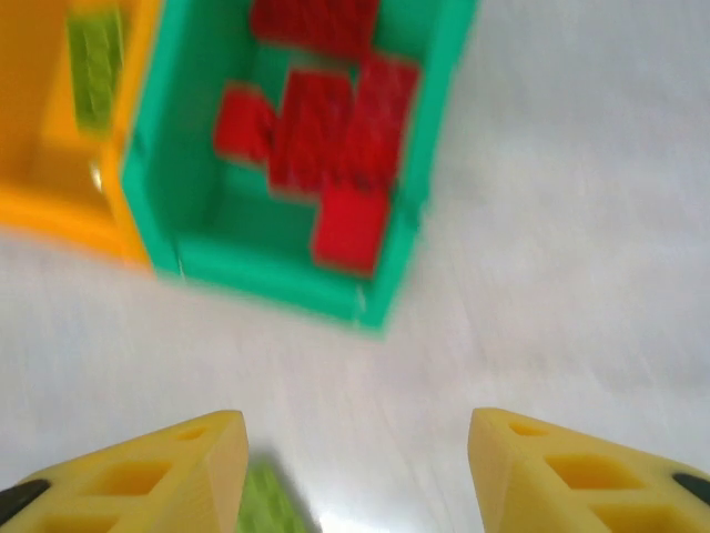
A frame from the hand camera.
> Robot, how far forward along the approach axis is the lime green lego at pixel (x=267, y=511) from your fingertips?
0.083 m
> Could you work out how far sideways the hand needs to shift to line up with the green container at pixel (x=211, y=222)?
left by 0.079 m
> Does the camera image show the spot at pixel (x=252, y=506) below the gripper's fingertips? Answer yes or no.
yes
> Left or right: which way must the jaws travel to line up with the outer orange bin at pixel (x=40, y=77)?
left
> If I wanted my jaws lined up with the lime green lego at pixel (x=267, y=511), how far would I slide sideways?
left by 0.046 m
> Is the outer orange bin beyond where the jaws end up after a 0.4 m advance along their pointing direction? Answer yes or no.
no
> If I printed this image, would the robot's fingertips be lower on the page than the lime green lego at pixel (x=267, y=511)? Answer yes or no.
no
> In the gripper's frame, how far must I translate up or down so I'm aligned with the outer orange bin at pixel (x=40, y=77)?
up by 0.061 m
